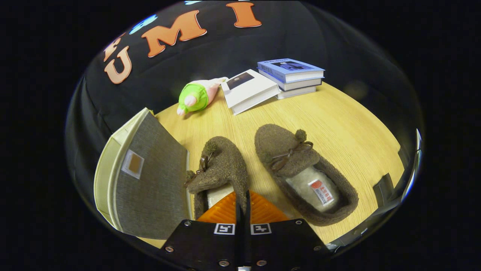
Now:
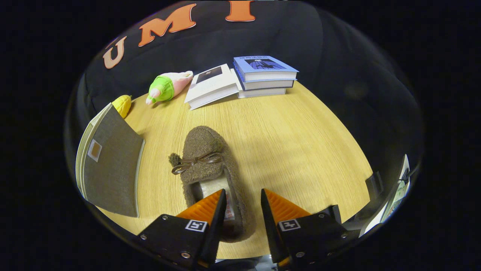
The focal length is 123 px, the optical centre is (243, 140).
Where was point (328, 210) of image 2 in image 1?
[383, 180]
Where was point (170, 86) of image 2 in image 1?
[204, 93]
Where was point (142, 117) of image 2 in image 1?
[174, 130]
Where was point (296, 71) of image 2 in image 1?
[322, 70]
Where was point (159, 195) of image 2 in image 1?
hidden
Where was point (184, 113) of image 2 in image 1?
[228, 119]
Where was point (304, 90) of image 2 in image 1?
[329, 87]
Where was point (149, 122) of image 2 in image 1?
[187, 133]
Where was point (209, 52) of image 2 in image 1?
[227, 60]
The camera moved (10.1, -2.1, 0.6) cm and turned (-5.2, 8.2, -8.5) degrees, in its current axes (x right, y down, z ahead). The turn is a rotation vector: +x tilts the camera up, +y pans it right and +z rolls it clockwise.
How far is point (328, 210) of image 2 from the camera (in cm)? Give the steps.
In image 1: (383, 180)
Lens distortion: too large to triangulate
Estimated depth ≈ 14.3 cm
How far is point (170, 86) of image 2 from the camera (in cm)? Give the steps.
In image 1: (204, 93)
Lens distortion: too large to triangulate
Estimated depth ≈ 33.4 cm
